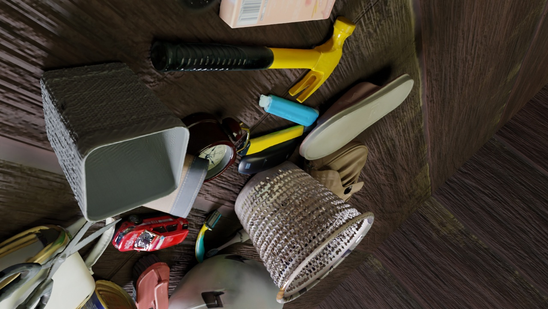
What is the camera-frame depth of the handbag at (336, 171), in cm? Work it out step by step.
Edge pixels: (304, 163), (365, 163)
True size across the line of sight ≈ 13.2 cm
Size in the image = 365 − 304 = 61 px
Focal length ≈ 390 px
Distance = focal length × true size / size in the image = 390 × 13.2 / 61 = 84.4 cm
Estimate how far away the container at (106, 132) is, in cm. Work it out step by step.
Edge pixels: (88, 65), (145, 204)
True size across the line of sight ≈ 13.6 cm
Size in the image = √((145 − 88)² + (204 − 65)²) = 150 px
Distance = focal length × true size / size in the image = 390 × 13.6 / 150 = 35.4 cm
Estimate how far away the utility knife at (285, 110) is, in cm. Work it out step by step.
Edge pixels: (259, 99), (316, 120)
True size across the line of sight ≈ 9.6 cm
Size in the image = √((316 − 259)² + (120 − 99)²) = 61 px
Distance = focal length × true size / size in the image = 390 × 9.6 / 61 = 61.4 cm
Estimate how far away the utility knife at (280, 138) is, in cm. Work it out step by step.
Edge pixels: (244, 148), (311, 128)
True size across the line of sight ≈ 12.0 cm
Size in the image = √((311 − 244)² + (148 − 128)²) = 70 px
Distance = focal length × true size / size in the image = 390 × 12.0 / 70 = 66.9 cm
